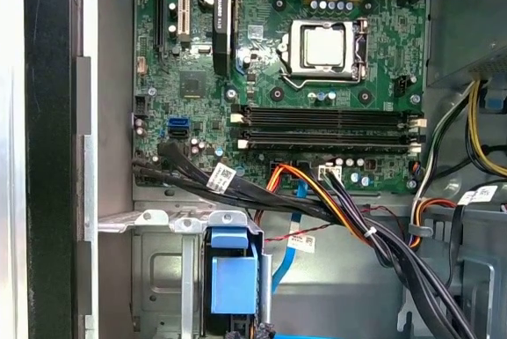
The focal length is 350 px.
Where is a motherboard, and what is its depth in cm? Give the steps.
Location: (259, 83)
Edges: (134, 92), (422, 94)
Apparent span = √((422 - 134)² + (94 - 92)²) = 288 px
Actual span ≈ 24.4 cm
Distance = focal length · actual span / apparent span = 350 · 24.4 / 288 = 29.7 cm
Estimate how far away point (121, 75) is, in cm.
25.8
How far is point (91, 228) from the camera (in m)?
0.147
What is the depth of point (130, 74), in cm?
28.4
